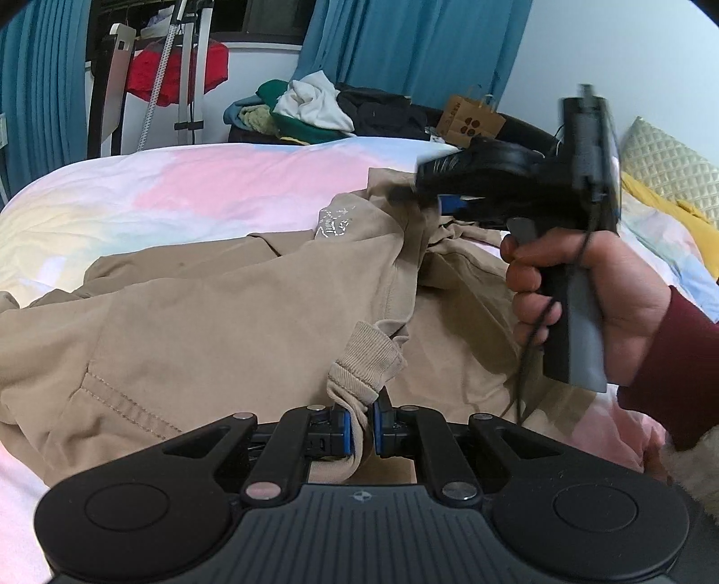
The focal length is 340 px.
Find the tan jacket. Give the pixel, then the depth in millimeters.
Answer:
(216, 315), 164 millimeters

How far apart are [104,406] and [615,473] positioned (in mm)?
195

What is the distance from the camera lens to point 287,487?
61 mm

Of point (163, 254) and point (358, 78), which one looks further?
point (358, 78)

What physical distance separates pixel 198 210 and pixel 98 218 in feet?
0.353

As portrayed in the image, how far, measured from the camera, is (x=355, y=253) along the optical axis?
19.6cm

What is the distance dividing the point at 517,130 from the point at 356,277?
6.152 feet

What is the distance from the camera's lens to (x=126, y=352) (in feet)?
0.454

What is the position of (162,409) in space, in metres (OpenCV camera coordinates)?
(-0.092, 0.044, 0.132)

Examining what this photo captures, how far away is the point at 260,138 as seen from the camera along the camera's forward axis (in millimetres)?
1103

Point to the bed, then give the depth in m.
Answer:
(180, 189), 0.306 m

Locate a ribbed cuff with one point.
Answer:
(366, 360)

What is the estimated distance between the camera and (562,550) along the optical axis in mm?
38

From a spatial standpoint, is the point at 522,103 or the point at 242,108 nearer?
the point at 242,108

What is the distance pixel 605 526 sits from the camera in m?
0.040

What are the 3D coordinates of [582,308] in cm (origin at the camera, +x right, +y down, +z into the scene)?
(12.3, -0.3, 15.9)

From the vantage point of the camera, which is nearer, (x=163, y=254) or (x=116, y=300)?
(x=116, y=300)

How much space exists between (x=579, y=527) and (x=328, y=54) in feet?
5.629

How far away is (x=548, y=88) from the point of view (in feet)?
4.516

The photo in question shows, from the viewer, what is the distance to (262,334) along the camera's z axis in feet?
0.539
